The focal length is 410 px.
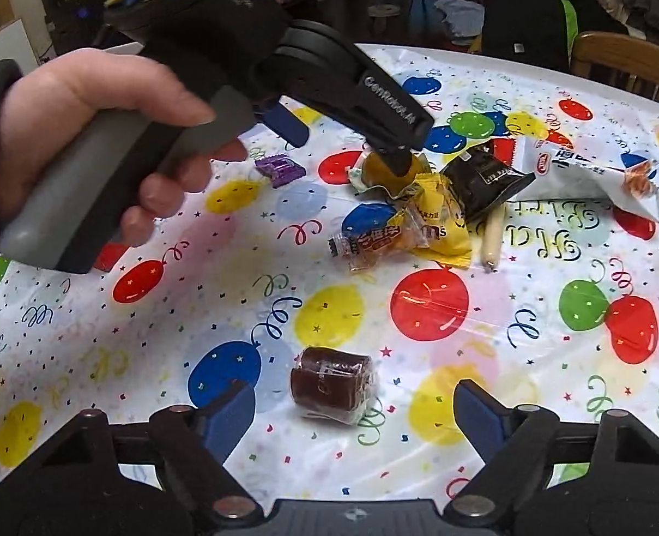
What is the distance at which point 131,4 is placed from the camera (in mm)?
123

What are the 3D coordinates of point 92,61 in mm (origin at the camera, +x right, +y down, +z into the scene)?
(-85, -74, 114)

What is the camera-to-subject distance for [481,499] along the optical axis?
0.055m

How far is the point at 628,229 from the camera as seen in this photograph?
0.243 metres

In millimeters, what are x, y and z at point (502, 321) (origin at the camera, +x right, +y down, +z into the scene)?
(95, 29, 210)

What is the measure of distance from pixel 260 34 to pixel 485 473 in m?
0.157

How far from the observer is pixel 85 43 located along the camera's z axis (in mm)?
1661

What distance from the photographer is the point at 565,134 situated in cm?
33.2

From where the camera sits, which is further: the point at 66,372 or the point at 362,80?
the point at 66,372

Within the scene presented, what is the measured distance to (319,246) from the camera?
0.865 ft

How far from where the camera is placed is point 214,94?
0.158 meters

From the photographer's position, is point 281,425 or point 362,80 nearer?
point 362,80

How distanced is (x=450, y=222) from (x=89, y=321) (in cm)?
24.8

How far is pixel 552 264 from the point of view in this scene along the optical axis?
230 mm

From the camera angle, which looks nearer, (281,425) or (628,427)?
(628,427)

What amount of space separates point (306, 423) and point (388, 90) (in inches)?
6.25

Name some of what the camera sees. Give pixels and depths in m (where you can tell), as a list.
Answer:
- sausage stick (493, 231): 0.244 m
- orange-wrapped snack (375, 242): 0.241 m
- yellow packet (441, 231): 0.234 m
- purple candy (278, 169): 0.320 m
- egg snack (375, 174)
- wrapped brown roll (332, 386): 0.169 m
